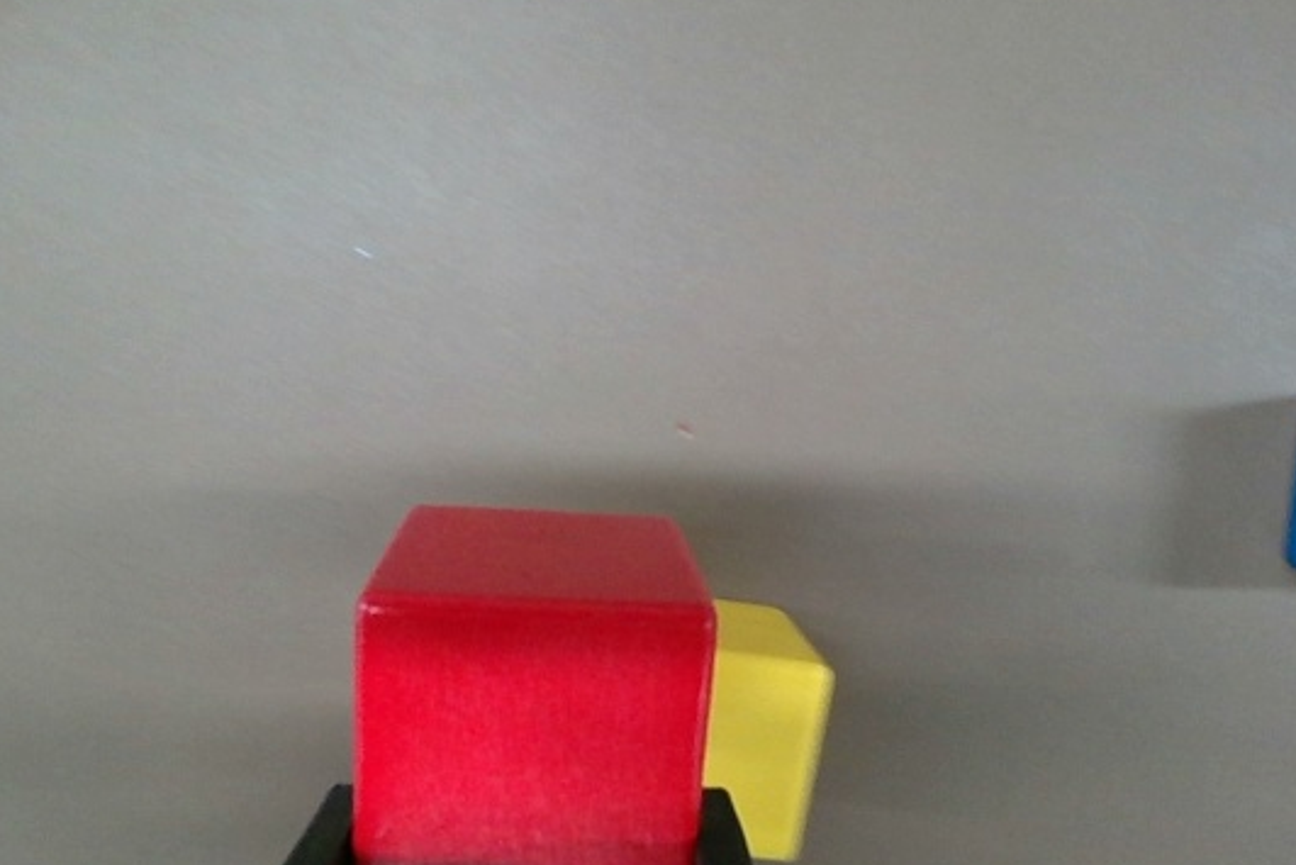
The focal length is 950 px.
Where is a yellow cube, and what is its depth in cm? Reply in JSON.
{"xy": [775, 727], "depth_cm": 21.2}
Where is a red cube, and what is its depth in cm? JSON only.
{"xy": [534, 717], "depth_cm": 13.3}
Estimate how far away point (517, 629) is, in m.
0.13
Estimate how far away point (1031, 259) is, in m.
0.25
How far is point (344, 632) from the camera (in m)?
0.26
